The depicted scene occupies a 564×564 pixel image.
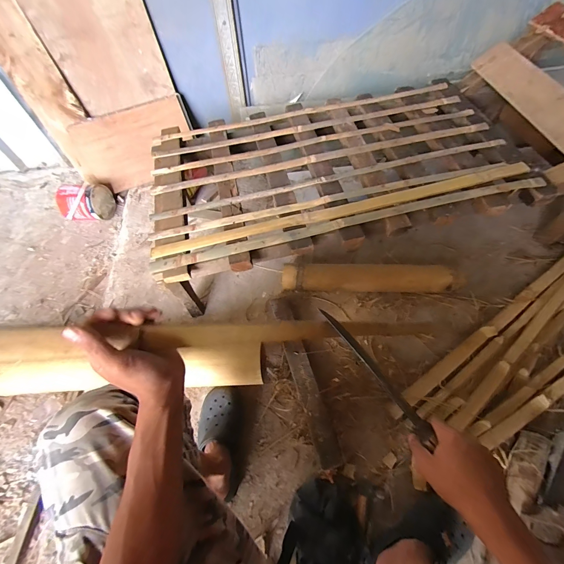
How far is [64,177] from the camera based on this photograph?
4.775 ft

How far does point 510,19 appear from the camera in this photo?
1.072m

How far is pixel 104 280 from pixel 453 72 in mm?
1703

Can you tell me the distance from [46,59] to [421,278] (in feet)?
5.082

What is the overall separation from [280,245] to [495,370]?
0.704 m

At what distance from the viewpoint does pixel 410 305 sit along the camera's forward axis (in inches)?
37.49

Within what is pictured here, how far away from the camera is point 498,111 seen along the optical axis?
1104 mm

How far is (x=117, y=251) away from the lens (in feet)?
3.830

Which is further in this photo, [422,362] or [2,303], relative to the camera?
[2,303]

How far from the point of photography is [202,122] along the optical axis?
1.352 meters

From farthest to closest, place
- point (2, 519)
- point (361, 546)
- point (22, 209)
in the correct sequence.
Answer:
point (22, 209), point (2, 519), point (361, 546)

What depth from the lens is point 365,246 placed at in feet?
3.644

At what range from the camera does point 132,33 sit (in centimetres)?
102.3

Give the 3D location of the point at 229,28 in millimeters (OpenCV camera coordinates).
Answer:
(-196, -946, 1041)

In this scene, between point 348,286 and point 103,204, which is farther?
point 103,204

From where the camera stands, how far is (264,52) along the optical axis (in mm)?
1133

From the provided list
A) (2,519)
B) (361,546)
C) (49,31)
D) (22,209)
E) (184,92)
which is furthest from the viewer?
(22,209)

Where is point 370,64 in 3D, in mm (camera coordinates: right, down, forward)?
(366, -903, 1155)

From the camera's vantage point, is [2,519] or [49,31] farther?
[49,31]

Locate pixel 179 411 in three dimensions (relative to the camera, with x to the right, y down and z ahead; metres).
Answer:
(-0.125, 0.158, 0.339)

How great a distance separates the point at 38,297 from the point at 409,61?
5.907 ft

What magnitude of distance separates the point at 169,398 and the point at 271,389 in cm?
55.7

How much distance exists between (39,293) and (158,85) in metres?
0.978
